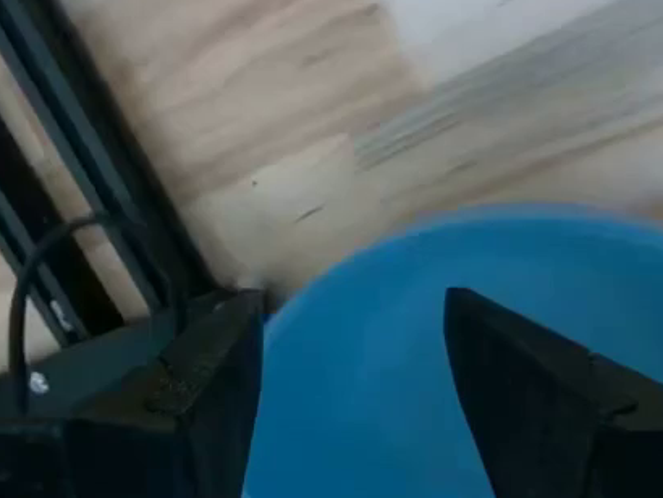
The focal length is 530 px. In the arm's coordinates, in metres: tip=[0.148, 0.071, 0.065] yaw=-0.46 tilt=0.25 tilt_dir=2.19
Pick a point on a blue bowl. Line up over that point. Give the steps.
Blue bowl: pixel (350, 395)
Where the gripper would land: (379, 240)
Error right in the picture ≈ -0.011 m
Error up in the picture ≈ -0.063 m
Picture right, in the arm's axes = (cos(yaw), sin(yaw)) = (cos(-0.46), sin(-0.46)) = (0.896, -0.444)
Picture up, in the arm's axes = (-sin(yaw), cos(yaw)) = (0.444, 0.896)
Move = error right × picture right + error up × picture up = -0.011 × (0.896, -0.444) + (-0.063) × (0.444, 0.896) = (-0.038, -0.052) m
Goal = tip + move = (0.148, 0.071) + (-0.038, -0.052) = (0.110, 0.019) m
Length of the move = √((-0.038)² + (-0.052)²) = 0.064 m
Lined up already (within 0.02 m)? 0.064 ≥ 0.02, so no
